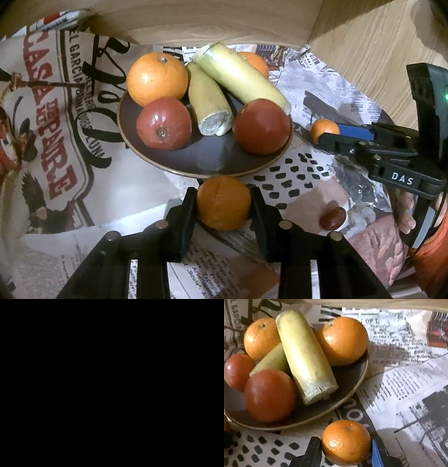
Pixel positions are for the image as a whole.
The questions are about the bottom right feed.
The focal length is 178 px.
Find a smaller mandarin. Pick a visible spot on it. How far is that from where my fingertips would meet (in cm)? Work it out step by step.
Where the fingertips would meet: pixel (346, 449), depth ≈ 12.9 cm
Smaller mandarin: pixel (346, 441), depth ≈ 10.8 cm
Ahead = object depth - fingertip depth = 10.8 - 12.9 = -2.1 cm
Right of the fingertips ≈ 0.0 cm
Down from the fingertips ≈ -1.1 cm
Total distance = √(ahead² + right² + down²) = √((-2.1)² + 0.0² + (-1.1)²) = 2.4 cm
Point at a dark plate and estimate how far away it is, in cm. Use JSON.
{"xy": [350, 382], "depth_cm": 17.8}
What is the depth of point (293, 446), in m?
0.15
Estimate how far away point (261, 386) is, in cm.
13.5
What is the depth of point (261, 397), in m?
0.13
